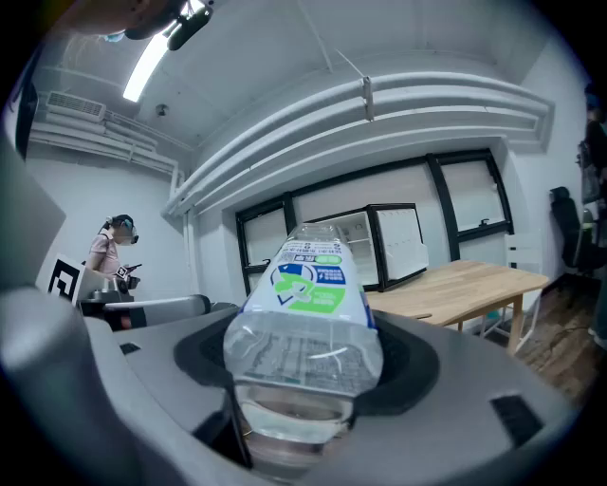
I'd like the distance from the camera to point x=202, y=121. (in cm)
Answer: 157.1 cm
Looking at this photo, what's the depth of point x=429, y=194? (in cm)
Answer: 112.8 cm
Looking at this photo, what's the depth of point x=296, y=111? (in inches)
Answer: 31.5 in
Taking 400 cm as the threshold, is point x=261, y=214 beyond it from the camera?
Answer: no
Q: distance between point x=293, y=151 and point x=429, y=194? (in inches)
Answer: 56.3 in
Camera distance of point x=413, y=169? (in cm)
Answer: 119.4 cm
